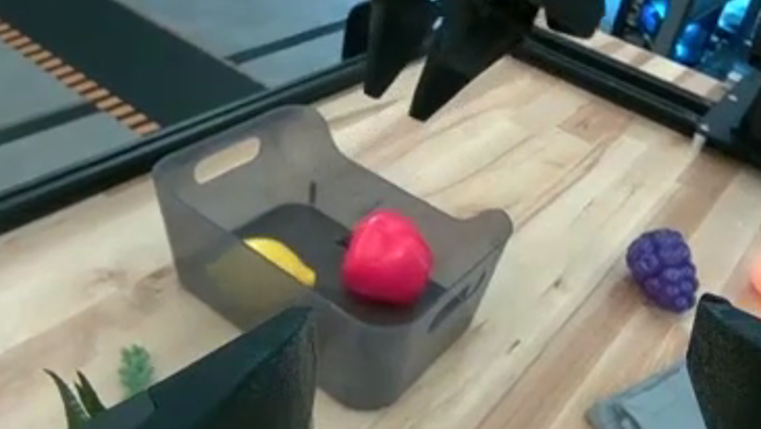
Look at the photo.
Is the red toy fruit at pixel (x=385, y=261) leftward or rightward of the gripper? Answer in a sentence.
It's left for the red toy fruit at pixel (x=385, y=261).
How far forward until the jaws are level with the red toy fruit at pixel (x=385, y=261) in millimeters? Tell me briefly.
Estimated 295 millimeters.
